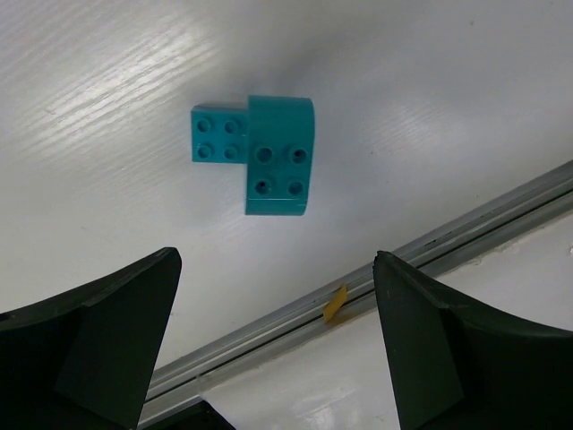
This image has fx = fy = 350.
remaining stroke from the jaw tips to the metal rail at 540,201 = 11.8 centimeters
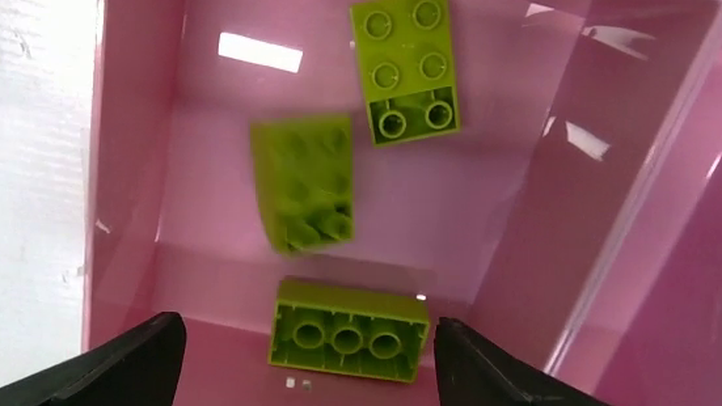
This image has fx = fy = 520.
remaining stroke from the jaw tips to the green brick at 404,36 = 8.7 centimeters
